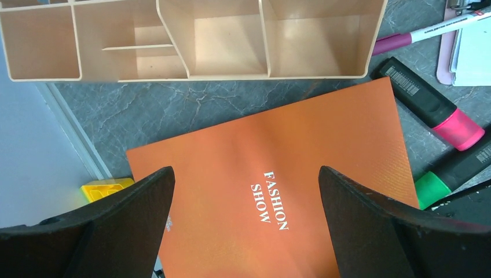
**Which way is the organizer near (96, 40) from the fingertips, left or right, and how far in cm? Tell me briefly.**
For the organizer: 13.9 cm left.

**depth from camera for the organizer
I need it in cm. Tell me briefly.**
22.9 cm.

